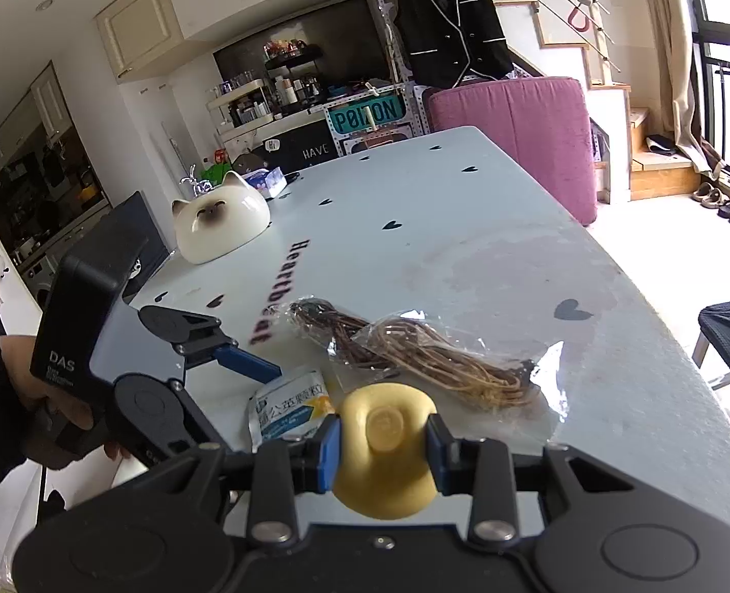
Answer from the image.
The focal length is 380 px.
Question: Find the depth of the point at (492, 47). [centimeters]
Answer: 140.0 centimeters.

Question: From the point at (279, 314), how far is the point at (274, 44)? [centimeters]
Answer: 182.6 centimeters.

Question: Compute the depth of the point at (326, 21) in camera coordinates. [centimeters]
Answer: 177.3 centimeters.

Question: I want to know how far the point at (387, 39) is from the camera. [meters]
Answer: 1.499 meters.

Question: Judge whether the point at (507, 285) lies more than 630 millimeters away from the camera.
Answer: No.

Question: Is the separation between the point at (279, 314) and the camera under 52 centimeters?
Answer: Yes.

